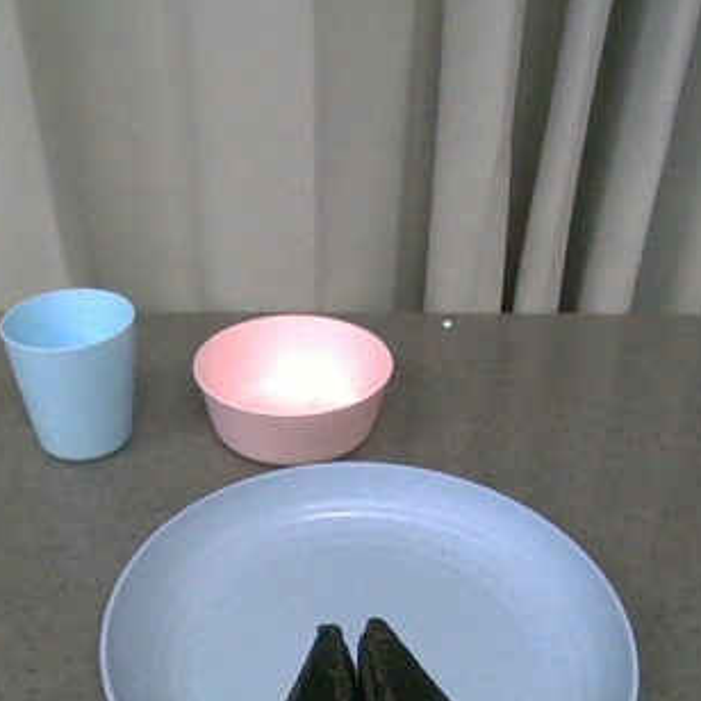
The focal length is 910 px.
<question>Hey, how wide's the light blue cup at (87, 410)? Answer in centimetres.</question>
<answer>I'd estimate 6.6 cm.</answer>
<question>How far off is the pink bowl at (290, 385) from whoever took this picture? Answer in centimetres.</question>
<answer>Depth: 59.7 cm.</answer>
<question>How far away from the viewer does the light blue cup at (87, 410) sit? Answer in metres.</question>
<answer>The camera is 0.520 m from the light blue cup at (87, 410).</answer>
